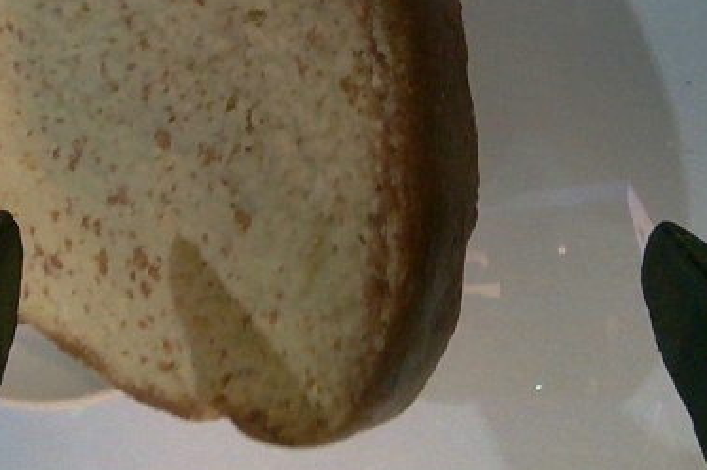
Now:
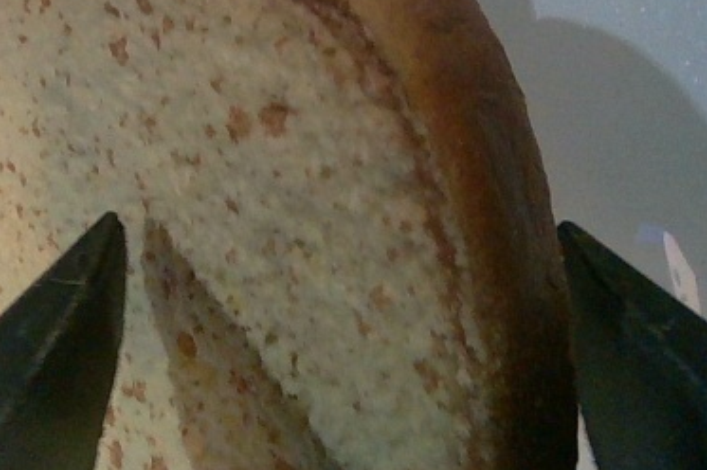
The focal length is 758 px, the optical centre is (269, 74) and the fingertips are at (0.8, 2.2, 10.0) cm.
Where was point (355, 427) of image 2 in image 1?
[297, 158]
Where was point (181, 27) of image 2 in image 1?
out of view
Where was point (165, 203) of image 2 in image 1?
[144, 15]
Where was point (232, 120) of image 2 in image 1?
out of view
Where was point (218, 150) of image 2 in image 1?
out of view
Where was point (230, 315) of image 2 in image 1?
[198, 97]
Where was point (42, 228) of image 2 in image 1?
[38, 74]
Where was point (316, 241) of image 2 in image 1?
[265, 7]
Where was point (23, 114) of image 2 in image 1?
out of view
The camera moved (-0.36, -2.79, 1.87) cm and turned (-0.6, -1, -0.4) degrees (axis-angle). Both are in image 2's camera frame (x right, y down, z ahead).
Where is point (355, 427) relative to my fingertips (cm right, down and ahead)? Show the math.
Same point in image 1: (297, 158)
Lens distortion: small
Corrected for the turn = (297, 158) rotated by (0.6, 1, 0.4) degrees = (310, 150)
Disparity in y = 150 − 427 = -277 px
Pixels from centre = 150 − 74 = 76 px
Depth = (focal length × move down − pixels from centre × move ahead) ÷ disparity = (758 × (-2.79) − 76 × 1.87) ÷ (-277) = (-2114.82 − 142.12) ÷ (-277) = -2256.94 ÷ (-277) = 8.1 cm
Right of the camera = (x − centre x) × depth ÷ focal length = (355 − 269) × 8.1 ÷ 758 = 0.9 cm
Down from the camera = (y − centre y) × depth ÷ focal length = (427 − 74) × 8.1 ÷ 758 = 3.8 cm
Offset = (right, down, depth) − fingertips = (0.9, 3.8, 8.1) − (0.8, 2.2, 10.0) = (0.1, 1.6, -1.9) cm
If I closed now, would that point be between the fingertips? yes
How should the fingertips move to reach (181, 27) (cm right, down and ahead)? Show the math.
Same point in image 1: out of view, so can't triangulate
Estimated depth ≈ 9.2 cm
Right of the camera = (x − centre x) × depth ÷ focal length = (181 − 269) × 9.2 ÷ 758 = -1.1 cm
Down from the camera = (y − centre y) × depth ÷ focal length = (27 − 74) × 9.2 ÷ 758 = -0.6 cm
Offset = (right, down, depth) − fingertips = (-1.1, -0.6, 9.2) − (0.8, 2.2, 10.0) = (-1.9, -2.8, -0.8) cm
If I closed now, would that point be between the fingertips? no
